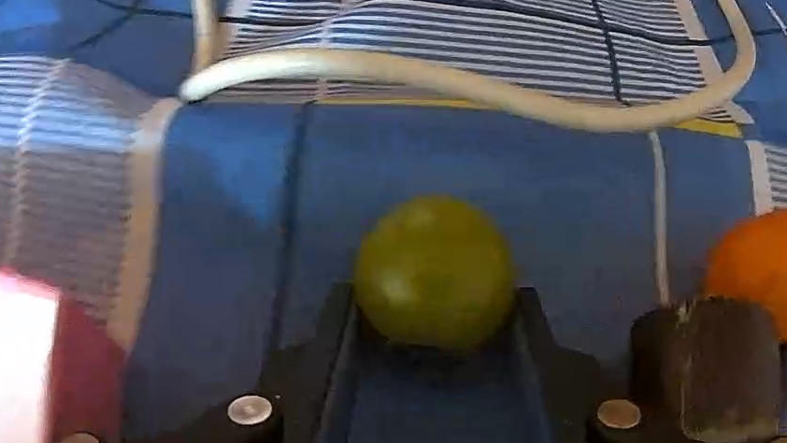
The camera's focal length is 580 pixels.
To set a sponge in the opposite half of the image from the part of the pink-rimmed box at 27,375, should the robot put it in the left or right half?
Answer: right
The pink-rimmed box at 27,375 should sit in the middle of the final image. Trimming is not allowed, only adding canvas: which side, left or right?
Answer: left
